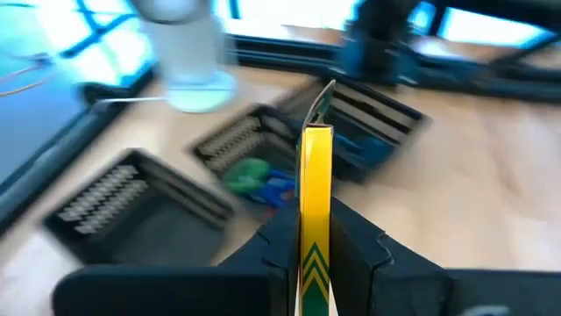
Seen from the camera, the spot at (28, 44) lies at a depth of 2.40 metres.
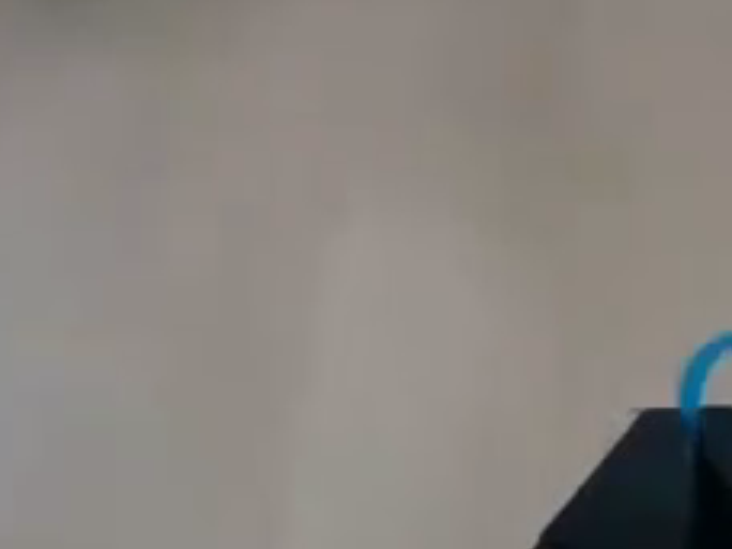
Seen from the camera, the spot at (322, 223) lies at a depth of 0.22 metres.
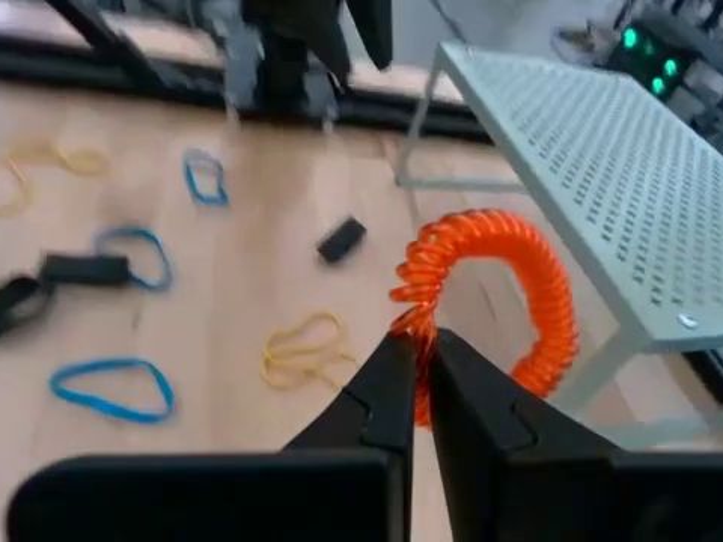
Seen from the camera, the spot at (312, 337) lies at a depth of 0.37 metres.
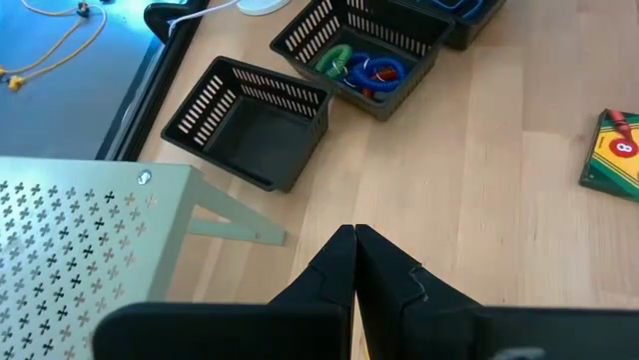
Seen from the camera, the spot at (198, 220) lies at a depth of 0.35 metres.
